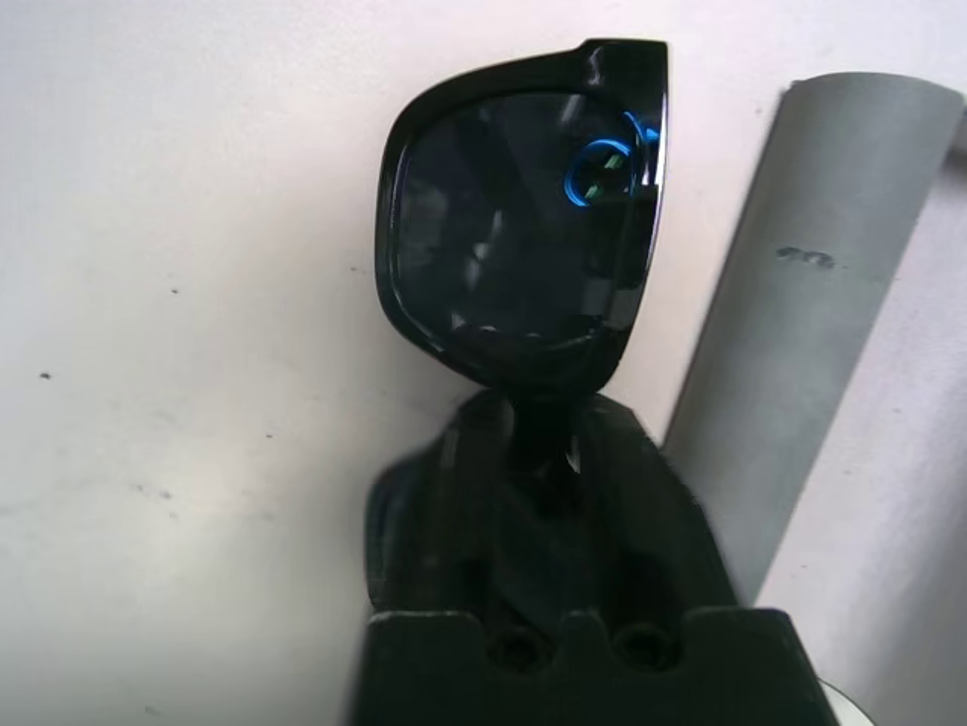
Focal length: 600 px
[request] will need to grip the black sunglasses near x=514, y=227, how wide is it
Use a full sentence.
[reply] The width of the black sunglasses near x=514, y=227 is 2.1 inches.
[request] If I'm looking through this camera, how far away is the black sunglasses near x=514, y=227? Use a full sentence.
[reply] The depth of the black sunglasses near x=514, y=227 is 4.4 inches.
